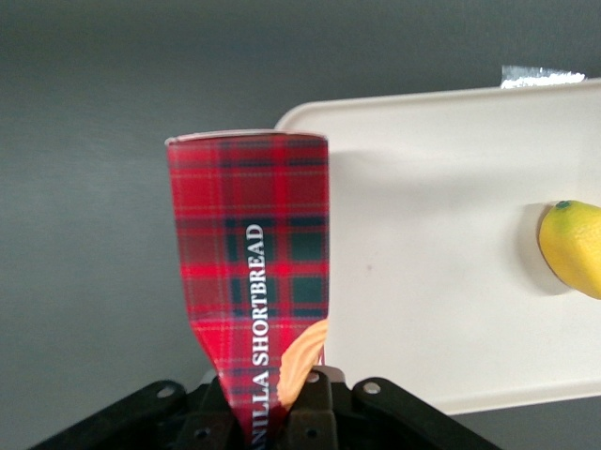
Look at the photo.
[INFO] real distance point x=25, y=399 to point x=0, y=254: 12 cm.
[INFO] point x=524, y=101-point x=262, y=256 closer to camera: Point x=262, y=256.
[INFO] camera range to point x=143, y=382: 30 cm.
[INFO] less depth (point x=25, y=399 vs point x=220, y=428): Point x=220, y=428.
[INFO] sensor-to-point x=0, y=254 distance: 27 cm.
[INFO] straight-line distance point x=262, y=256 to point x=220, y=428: 4 cm.
